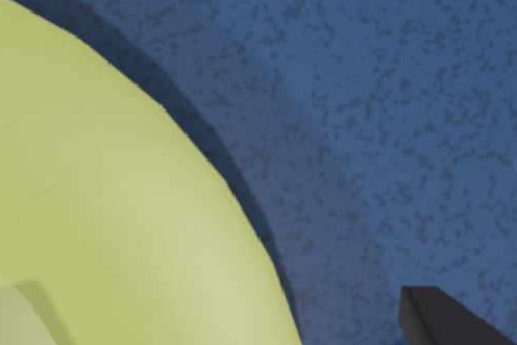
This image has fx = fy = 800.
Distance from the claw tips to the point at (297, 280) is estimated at 11.4 centimeters.
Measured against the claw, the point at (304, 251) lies right.
